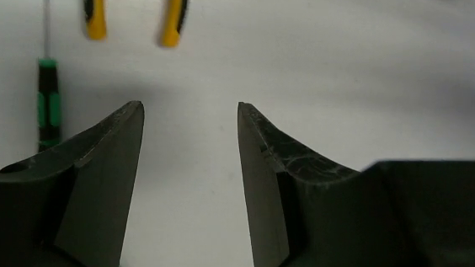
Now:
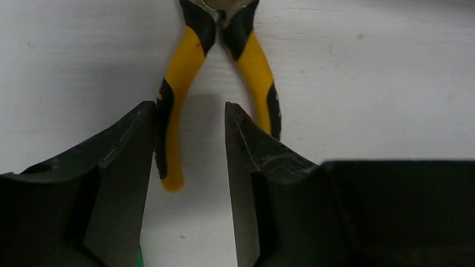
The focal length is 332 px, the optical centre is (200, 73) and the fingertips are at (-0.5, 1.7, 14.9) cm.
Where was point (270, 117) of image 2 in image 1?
out of view
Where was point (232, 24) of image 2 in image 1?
out of view
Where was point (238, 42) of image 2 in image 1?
out of view
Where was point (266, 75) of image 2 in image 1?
out of view
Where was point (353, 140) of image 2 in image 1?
[242, 23]
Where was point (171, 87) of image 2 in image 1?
out of view
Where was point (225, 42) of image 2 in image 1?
out of view
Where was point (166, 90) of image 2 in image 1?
out of view
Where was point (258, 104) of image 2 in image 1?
out of view
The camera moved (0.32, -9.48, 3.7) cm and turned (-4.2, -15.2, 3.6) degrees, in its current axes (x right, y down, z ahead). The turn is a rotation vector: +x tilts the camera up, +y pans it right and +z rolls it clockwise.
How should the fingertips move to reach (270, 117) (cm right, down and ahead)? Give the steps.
Match in image 1: out of view, so can't triangulate
Depth ≈ 16.0 cm
Right of the camera = (x - centre x) × depth / focal length = (270 - 200) × 16.0 / 332 = 3.4 cm
Down from the camera = (y - centre y) × depth / focal length = (117 - 73) × 16.0 / 332 = 2.1 cm
From the fingertips = (right, down, depth) - fingertips = (3.4, 2.1, 16.0) - (-0.5, 1.7, 14.9) = (3.9, 0.4, 1.1) cm
Would closing now pinch that exact spot? maybe
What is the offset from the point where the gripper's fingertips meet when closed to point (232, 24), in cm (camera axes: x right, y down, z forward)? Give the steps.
Match in image 1: out of view, so can't triangulate
Depth ≈ 14.5 cm
Right of the camera = (x - centre x) × depth / focal length = (232 - 200) × 14.5 / 332 = 1.4 cm
Down from the camera = (y - centre y) × depth / focal length = (24 - 73) × 14.5 / 332 = -2.1 cm
From the fingertips = (right, down, depth) - fingertips = (1.4, -2.1, 14.5) - (-0.5, 1.7, 14.9) = (1.9, -3.8, -0.4) cm
Would closing now pinch that exact spot? no
